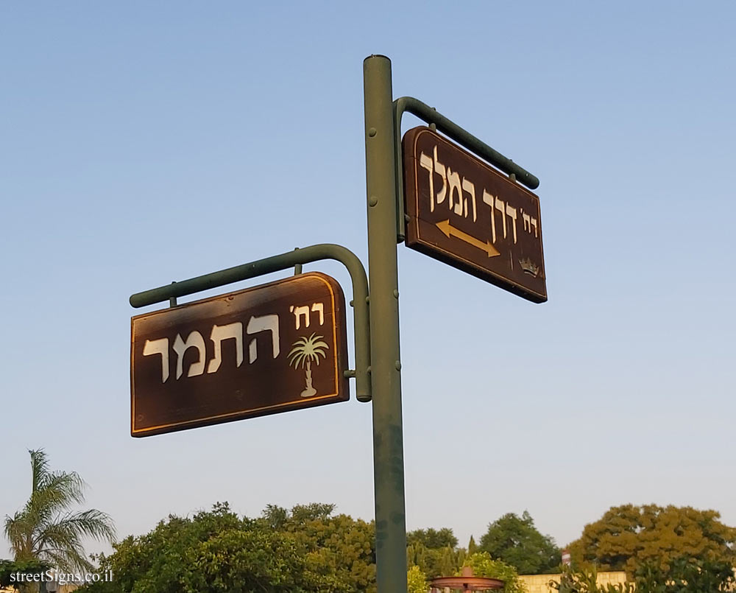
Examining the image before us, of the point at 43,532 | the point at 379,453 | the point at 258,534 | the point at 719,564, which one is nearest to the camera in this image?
the point at 379,453

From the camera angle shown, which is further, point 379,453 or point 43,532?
point 43,532

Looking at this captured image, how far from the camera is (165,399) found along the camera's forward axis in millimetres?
5141

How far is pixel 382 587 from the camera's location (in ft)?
13.5

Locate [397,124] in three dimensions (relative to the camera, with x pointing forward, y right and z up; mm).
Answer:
(4855, 136, 805)

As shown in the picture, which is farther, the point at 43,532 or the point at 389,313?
the point at 43,532

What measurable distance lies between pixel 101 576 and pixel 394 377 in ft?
123

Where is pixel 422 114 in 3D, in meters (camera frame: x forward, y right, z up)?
(5.06, 0.27, 0.89)

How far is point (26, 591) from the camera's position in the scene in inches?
1417

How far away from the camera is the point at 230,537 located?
4112cm

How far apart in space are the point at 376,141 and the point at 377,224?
1.37 ft

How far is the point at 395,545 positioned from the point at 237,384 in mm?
1178

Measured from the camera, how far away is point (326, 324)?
4.62 meters

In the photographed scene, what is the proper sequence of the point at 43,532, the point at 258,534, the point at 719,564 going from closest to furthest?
the point at 719,564 < the point at 43,532 < the point at 258,534

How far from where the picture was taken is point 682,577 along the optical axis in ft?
44.5

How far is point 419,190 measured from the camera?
476cm

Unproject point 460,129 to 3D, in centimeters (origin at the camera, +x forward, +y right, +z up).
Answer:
(529, 47, 85)

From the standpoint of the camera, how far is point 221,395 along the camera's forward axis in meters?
4.93

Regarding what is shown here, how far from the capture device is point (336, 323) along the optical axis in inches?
181

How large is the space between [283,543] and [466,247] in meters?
39.8

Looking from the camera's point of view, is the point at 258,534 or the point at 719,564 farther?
the point at 258,534

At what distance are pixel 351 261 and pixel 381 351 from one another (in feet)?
1.67

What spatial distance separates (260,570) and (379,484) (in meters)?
37.9
